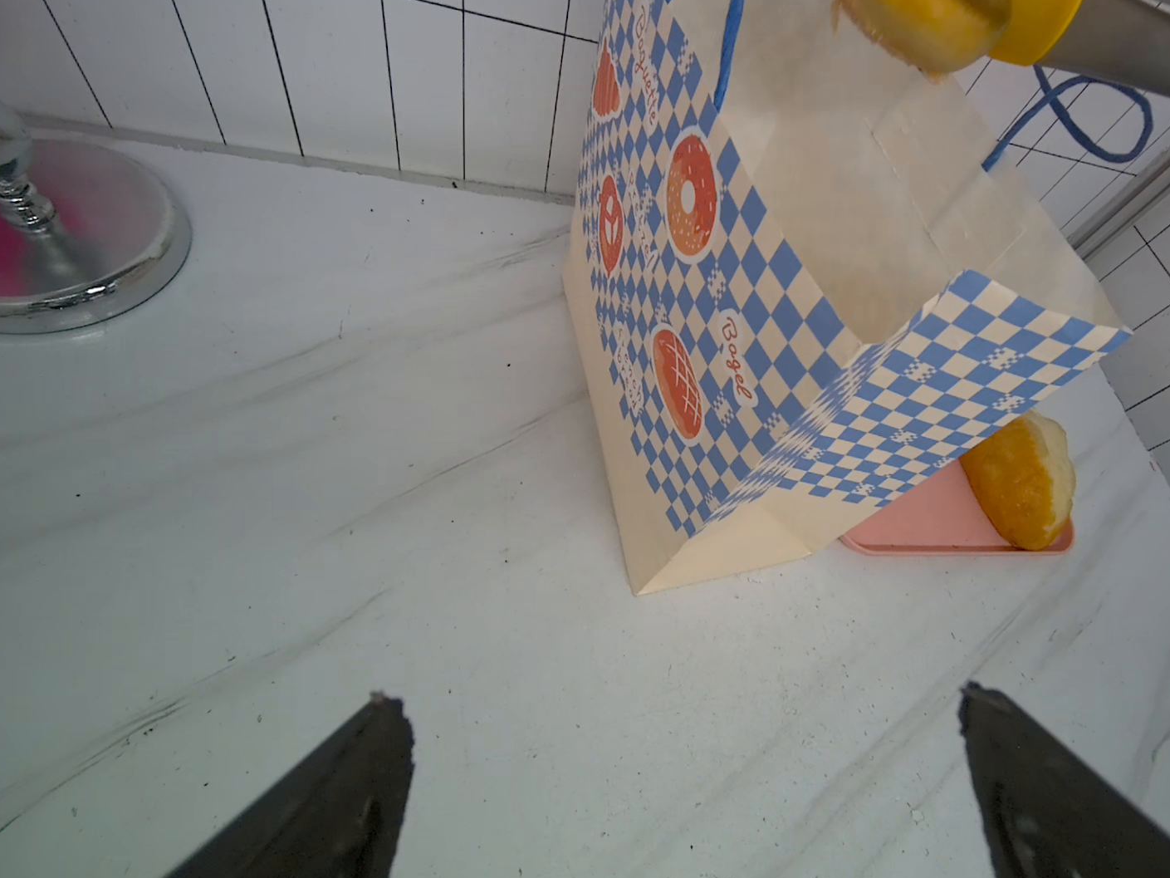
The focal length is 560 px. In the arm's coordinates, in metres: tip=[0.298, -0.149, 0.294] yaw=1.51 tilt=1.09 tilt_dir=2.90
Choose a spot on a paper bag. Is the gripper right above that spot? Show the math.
Paper bag: at (806, 367)
Going straight down, the gripper lands at: (504, 771)
Error right in the picture ~ 0.060 m
Error up in the picture ~ 0.103 m
Picture right, in the arm's axes = (cos(yaw), sin(yaw)) = (cos(1.51), sin(1.51)) = (0.061, 0.998)
Picture up, in the arm's axes = (-sin(yaw), cos(yaw)) = (-0.998, 0.061)
Move = error right * picture right + error up * picture up = 0.060 * (0.061, 0.998) + 0.103 * (-0.998, 0.061) = (-0.099, 0.066) m
Target = tip + move = (0.298, -0.149) + (-0.099, 0.066) = (0.199, -0.083) m
Distance to move = sqrt((-0.099)**2 + 0.066**2) = 0.119 m
Lined up (within 0.02 m)? 0.119 >= 0.02, so no
